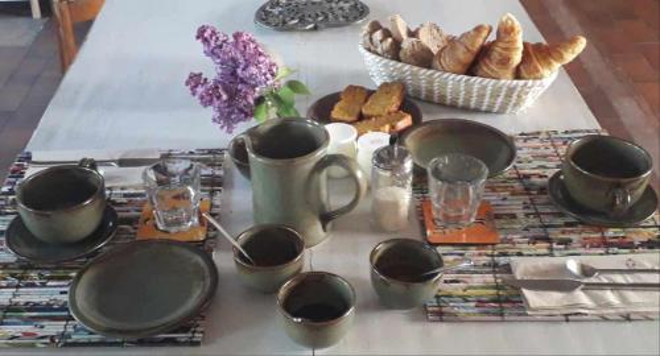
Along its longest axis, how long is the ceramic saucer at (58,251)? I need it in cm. 15.8cm
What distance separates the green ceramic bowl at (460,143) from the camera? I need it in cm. 196.0cm
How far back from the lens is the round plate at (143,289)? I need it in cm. 166.6cm
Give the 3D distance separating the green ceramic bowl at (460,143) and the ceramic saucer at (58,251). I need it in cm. 68.5cm
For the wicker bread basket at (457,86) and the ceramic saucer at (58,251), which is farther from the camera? the wicker bread basket
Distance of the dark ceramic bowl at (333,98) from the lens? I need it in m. 2.074m
